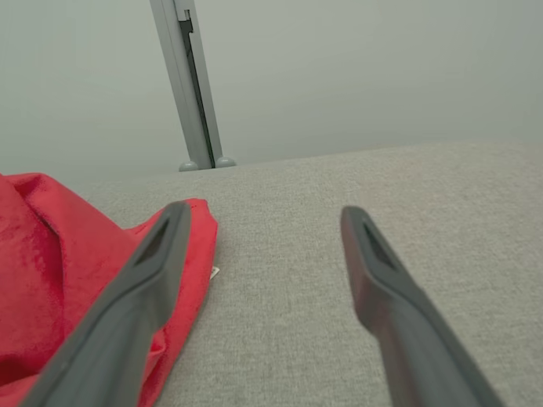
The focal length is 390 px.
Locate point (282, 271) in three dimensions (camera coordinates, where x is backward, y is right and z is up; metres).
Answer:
(-0.256, 0.007, -0.045)

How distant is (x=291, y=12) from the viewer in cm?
58.4

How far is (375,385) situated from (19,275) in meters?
0.177

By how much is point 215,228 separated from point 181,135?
46.2cm

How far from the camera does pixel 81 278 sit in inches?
7.32

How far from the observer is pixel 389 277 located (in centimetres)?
8.1

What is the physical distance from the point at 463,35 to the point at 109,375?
2.284ft

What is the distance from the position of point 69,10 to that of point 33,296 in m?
0.566

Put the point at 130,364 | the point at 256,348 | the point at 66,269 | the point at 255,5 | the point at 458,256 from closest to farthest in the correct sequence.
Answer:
the point at 130,364
the point at 66,269
the point at 256,348
the point at 458,256
the point at 255,5

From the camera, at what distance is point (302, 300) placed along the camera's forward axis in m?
0.233

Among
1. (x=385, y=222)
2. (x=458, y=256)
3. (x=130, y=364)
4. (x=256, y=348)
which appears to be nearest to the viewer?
(x=130, y=364)

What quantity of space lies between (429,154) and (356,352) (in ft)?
0.864

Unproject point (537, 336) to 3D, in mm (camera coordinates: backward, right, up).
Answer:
(-197, 139, -70)

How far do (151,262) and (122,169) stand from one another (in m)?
0.694

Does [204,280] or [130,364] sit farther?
[204,280]

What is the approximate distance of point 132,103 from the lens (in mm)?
659

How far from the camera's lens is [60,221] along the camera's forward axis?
7.43 inches

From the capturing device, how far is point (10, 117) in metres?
0.670

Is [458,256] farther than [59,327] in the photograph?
Yes

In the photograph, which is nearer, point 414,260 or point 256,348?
point 256,348

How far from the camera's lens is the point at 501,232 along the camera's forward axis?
269 millimetres

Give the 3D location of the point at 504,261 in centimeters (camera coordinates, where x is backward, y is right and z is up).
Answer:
(-24.6, 15.0, -3.7)

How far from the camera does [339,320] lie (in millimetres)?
218
